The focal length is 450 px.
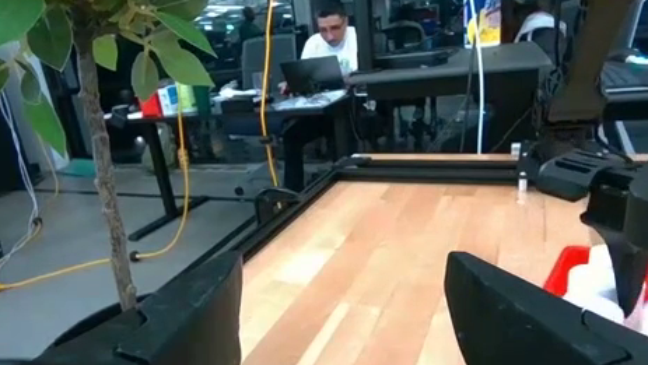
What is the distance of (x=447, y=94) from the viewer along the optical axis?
110.8 cm

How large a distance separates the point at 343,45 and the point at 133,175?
2.484 metres

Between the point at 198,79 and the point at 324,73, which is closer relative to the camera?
the point at 198,79

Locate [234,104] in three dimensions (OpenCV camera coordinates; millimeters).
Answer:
(-495, -430, 2486)

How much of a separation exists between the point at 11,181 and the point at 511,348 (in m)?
4.280

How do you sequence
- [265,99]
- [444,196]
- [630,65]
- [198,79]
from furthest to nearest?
[265,99] → [630,65] → [444,196] → [198,79]

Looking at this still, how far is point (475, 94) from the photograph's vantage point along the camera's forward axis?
1.081 meters

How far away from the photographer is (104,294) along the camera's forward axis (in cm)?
222.9

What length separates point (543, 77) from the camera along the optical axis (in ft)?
3.221

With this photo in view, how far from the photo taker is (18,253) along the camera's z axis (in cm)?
280.8

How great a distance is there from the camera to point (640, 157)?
0.720 metres

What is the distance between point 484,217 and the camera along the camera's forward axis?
0.615 meters

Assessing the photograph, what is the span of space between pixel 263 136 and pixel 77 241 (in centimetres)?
157.4

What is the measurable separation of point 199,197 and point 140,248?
72.9 centimetres

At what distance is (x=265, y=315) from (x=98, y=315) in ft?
0.598

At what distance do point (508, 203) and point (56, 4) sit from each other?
614mm

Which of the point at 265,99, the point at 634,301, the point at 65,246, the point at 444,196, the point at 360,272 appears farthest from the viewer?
the point at 65,246

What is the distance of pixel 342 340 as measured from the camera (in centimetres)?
39.8

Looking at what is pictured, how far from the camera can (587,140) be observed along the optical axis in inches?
26.58

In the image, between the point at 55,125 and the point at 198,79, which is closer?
the point at 55,125

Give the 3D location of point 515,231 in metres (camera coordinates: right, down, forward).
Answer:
(0.236, 0.061, 0.565)

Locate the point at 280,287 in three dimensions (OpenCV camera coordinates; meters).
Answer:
(-0.048, 0.115, 0.493)

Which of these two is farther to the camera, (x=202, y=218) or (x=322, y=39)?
(x=202, y=218)
